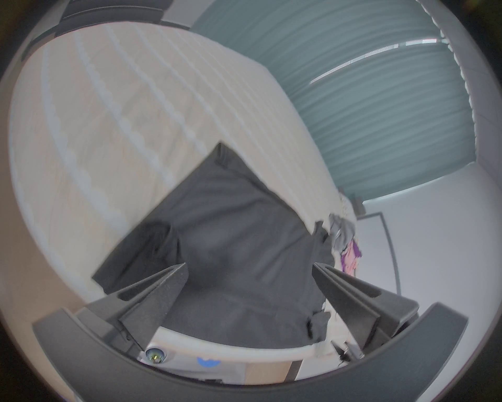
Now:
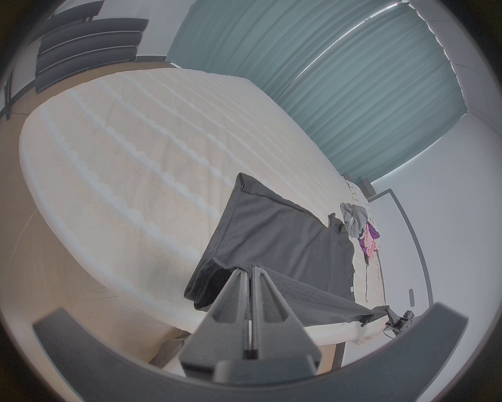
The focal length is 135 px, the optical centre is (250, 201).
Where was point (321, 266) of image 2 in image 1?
[296, 278]
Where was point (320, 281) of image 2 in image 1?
[290, 295]
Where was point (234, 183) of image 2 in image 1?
[209, 151]
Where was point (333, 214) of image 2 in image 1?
[321, 222]
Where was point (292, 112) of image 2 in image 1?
[302, 112]
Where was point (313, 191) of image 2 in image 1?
[304, 191]
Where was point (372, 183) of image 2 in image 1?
[364, 202]
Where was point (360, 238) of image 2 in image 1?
[342, 253]
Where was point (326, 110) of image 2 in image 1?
[337, 119]
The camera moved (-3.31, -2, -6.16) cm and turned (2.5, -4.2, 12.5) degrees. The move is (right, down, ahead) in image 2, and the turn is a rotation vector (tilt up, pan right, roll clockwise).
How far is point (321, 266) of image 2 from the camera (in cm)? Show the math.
Same point in image 1: (296, 278)
Lens distortion: too large to triangulate
Estimated depth: about 31.9 cm
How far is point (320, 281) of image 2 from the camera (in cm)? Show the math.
Same point in image 1: (290, 295)
Lens distortion: too large to triangulate
Estimated depth: about 28.9 cm
